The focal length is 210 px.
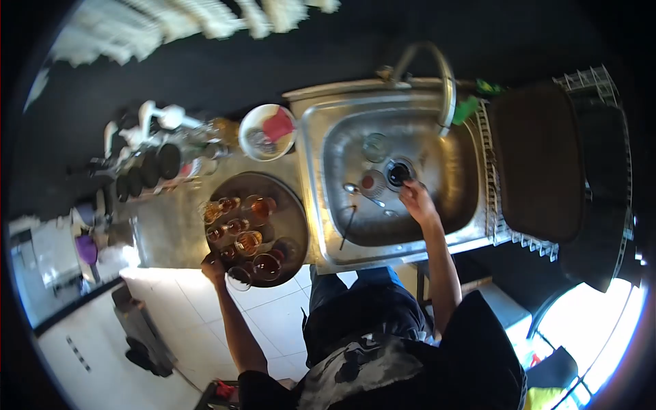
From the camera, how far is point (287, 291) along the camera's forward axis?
57.78 inches

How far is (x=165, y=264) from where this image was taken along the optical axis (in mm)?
677

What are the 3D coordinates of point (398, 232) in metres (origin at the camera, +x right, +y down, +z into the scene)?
(0.229, 0.081, 0.672)

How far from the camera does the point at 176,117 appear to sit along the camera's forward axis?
0.296 m

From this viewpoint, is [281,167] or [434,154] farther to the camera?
[434,154]

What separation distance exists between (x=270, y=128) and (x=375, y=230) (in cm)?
44.1

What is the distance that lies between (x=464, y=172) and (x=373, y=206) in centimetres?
34.1

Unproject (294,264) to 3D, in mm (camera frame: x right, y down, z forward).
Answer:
(-100, 162, 581)

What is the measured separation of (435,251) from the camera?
0.430m

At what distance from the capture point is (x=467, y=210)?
0.595 meters

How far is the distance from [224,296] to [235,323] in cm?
8.5

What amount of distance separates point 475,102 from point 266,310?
1796 millimetres

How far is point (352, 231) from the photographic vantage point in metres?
0.643

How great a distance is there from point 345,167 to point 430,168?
28.9 centimetres

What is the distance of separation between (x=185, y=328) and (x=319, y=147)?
260.2cm

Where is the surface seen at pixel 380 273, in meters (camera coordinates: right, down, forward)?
(0.156, 0.202, 0.614)

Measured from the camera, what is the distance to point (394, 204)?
662 mm

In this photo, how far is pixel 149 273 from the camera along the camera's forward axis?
5.137 ft

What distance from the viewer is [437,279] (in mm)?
399
